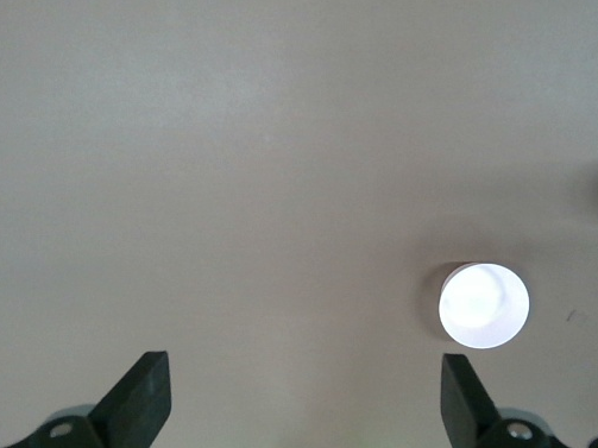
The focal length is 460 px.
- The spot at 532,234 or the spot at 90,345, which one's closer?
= spot at 532,234
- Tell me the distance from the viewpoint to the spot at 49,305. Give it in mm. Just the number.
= 705
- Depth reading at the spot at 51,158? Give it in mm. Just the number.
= 657
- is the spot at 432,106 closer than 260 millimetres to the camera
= no
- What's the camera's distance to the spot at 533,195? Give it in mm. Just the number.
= 603
